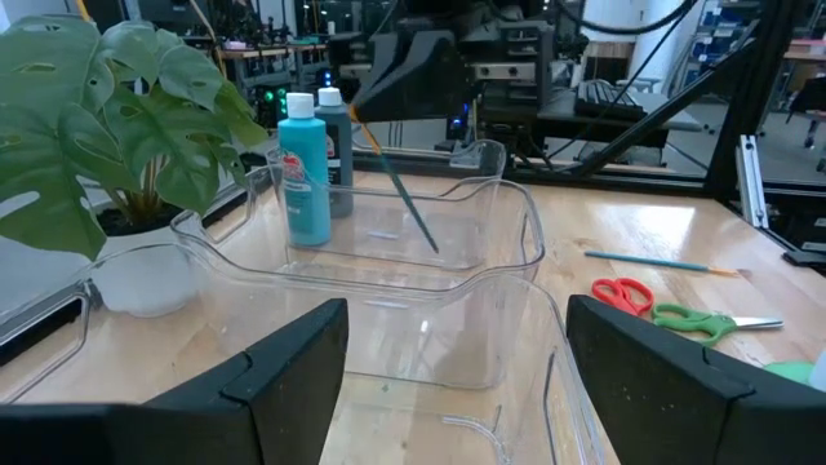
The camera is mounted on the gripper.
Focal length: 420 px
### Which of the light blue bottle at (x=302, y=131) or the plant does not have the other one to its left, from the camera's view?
the plant

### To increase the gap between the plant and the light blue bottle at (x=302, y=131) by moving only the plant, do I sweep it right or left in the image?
left

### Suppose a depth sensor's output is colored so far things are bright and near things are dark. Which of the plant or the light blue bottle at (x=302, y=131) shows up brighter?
the light blue bottle

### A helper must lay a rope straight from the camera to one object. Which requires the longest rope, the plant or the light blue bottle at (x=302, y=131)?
the light blue bottle

